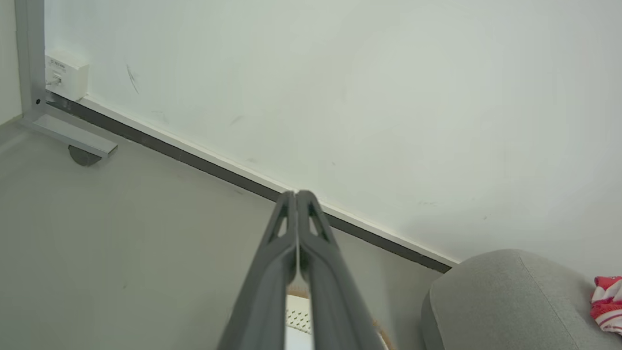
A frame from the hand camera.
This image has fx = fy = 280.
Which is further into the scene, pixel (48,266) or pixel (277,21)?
pixel (277,21)

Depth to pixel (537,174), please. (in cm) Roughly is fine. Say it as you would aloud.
seventy-five centimetres

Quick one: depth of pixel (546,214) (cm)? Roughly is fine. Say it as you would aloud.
eighty-three centimetres

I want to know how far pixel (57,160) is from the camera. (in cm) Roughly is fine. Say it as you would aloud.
fifty-seven centimetres

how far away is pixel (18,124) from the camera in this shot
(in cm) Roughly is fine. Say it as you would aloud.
fifty-one centimetres

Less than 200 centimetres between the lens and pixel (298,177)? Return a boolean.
true

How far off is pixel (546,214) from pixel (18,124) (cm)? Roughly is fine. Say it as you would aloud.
one hundred thirty-three centimetres

